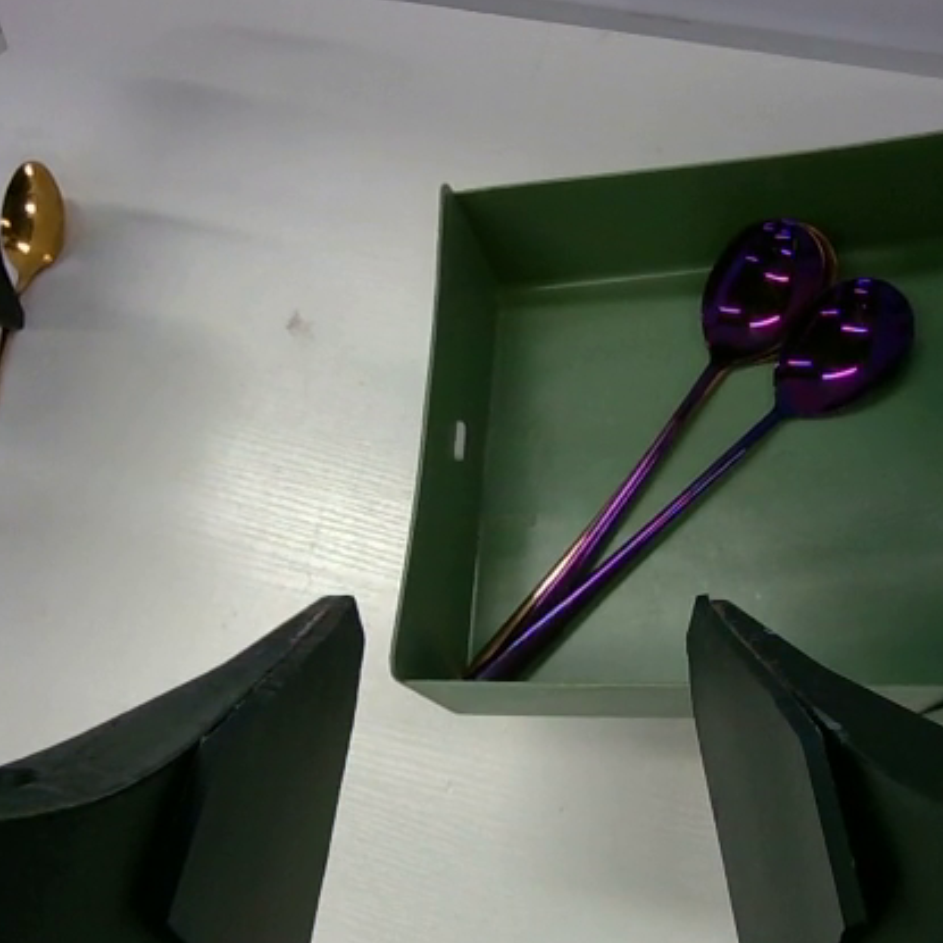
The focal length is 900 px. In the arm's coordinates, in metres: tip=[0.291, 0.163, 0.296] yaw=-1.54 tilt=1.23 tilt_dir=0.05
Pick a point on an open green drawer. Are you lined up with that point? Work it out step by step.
Open green drawer: at (446, 403)
Spot straight below the gripper: (572, 763)
Gap right in the picture ≈ -0.036 m
Gap up in the picture ≈ 0.106 m
Picture right, in the arm's axes = (cos(yaw), sin(yaw)) = (cos(-1.54), sin(-1.54)) = (0.031, -1.000)
Picture up, in the arm's axes = (-sin(yaw), cos(yaw)) = (1.000, 0.031)
Move = gap right × picture right + gap up × picture up = -0.036 × (0.031, -1.000) + 0.106 × (1.000, 0.031) = (0.105, 0.039) m
Target = tip + move = (0.291, 0.163) + (0.105, 0.039) = (0.396, 0.202) m
Distance to move = √(0.105² + 0.039²) = 0.112 m
Lined up (within 0.02 m)? 0.112 ≥ 0.02, so no
